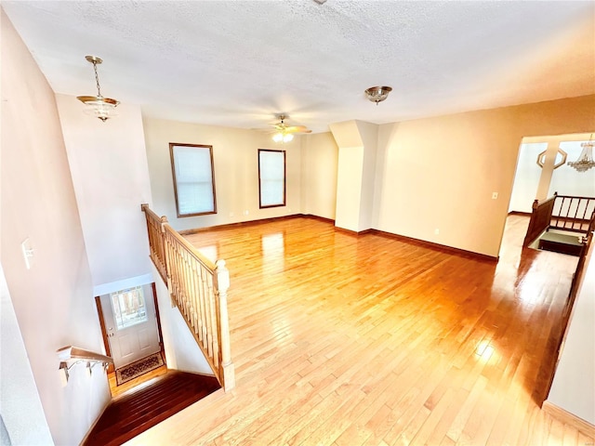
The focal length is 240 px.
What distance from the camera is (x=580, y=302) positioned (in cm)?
148

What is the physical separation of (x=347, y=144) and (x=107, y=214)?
463 centimetres

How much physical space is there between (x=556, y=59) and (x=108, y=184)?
5247 mm

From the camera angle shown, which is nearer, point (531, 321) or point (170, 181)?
point (531, 321)

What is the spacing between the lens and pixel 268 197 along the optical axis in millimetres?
6906

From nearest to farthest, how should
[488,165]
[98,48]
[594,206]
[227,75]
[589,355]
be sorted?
[589,355], [98,48], [227,75], [488,165], [594,206]

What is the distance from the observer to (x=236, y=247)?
15.6ft

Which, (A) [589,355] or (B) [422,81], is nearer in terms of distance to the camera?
(A) [589,355]

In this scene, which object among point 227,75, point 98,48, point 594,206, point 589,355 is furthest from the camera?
point 594,206

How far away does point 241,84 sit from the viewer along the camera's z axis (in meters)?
2.77

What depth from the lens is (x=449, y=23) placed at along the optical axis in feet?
5.28

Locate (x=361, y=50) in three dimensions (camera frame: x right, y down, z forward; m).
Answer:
(0.53, -1.44, 1.99)

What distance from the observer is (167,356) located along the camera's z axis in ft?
14.4

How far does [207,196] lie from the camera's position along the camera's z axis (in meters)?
5.80

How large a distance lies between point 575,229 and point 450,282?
565 centimetres

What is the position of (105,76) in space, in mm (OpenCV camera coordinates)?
(-2040, -1556, 2545)

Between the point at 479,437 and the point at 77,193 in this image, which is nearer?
the point at 479,437

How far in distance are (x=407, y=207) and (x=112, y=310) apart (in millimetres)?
6075

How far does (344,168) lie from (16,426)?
5558 mm

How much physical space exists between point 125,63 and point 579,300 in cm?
398

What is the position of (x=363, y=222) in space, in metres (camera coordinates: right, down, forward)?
(1.57, -0.01, 5.64)

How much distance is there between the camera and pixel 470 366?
1972 millimetres

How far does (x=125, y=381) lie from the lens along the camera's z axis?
4.50 m
